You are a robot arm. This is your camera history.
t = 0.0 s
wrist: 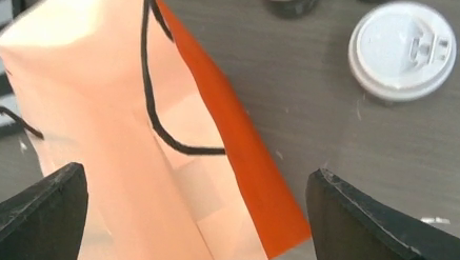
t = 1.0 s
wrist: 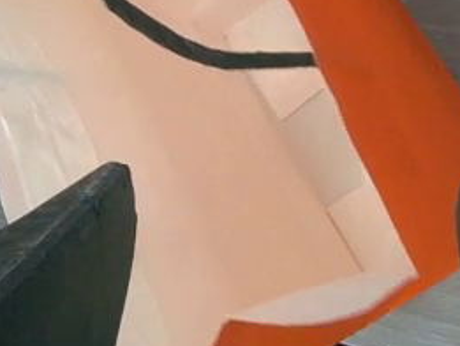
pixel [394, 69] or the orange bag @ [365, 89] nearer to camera orange bag @ [365, 89]
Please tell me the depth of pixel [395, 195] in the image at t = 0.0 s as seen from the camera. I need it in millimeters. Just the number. 479
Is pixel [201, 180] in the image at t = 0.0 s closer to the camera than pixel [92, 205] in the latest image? No.
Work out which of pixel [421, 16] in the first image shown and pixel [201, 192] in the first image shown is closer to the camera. pixel [421, 16] in the first image shown
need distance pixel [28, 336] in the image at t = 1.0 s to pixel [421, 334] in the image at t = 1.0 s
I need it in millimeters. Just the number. 385
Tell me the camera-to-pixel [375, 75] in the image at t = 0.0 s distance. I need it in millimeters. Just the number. 405
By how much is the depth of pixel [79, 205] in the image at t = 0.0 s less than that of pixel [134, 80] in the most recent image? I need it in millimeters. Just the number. 197
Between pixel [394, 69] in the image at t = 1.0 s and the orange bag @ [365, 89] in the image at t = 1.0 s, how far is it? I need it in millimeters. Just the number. 58
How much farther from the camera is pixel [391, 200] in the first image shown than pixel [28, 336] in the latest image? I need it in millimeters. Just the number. 381
